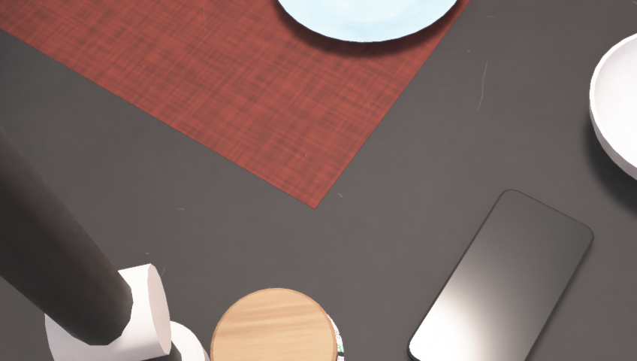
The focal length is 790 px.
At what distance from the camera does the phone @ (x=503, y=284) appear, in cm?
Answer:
57.5 cm
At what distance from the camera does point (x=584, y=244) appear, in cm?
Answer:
58.5 cm
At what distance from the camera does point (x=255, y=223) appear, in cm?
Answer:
62.3 cm
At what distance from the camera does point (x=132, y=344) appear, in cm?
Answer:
43.1 cm
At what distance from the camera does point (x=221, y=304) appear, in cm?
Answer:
59.2 cm
